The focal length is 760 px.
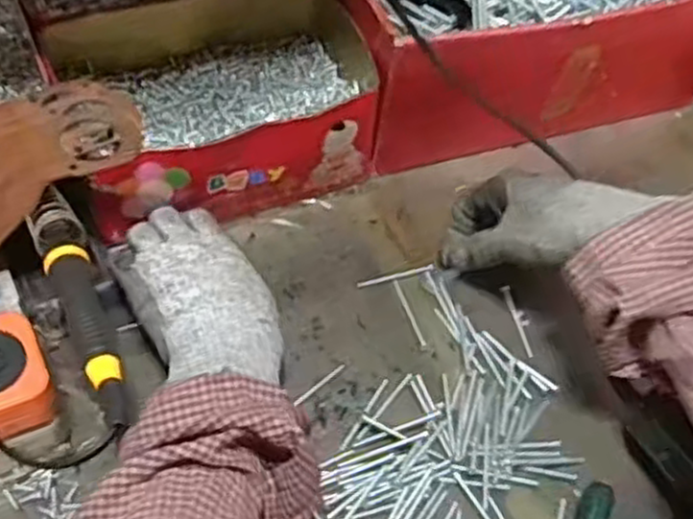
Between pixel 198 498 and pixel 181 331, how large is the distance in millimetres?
131

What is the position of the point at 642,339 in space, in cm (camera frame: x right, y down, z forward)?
(15.9, 4.6, 42.0)

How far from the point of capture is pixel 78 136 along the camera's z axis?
1.553ft

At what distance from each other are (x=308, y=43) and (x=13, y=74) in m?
0.223

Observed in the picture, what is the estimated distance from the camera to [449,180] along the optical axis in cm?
61.1

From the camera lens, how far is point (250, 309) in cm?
43.8

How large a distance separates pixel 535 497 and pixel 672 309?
137mm

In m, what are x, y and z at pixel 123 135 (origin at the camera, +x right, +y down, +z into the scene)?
(-0.137, -0.072, 0.471)

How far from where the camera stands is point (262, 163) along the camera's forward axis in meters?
0.528

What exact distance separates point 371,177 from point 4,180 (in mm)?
267

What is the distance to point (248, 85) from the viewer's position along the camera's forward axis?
603 mm

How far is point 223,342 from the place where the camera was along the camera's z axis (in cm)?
40.2

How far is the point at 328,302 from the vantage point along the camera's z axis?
0.514 meters

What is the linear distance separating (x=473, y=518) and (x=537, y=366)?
0.119 meters

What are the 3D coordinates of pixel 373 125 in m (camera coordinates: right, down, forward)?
(0.017, -0.089, 0.556)

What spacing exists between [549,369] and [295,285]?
0.178 meters

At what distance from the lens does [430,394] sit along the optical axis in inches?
18.69

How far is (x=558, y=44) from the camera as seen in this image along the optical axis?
1.830 feet
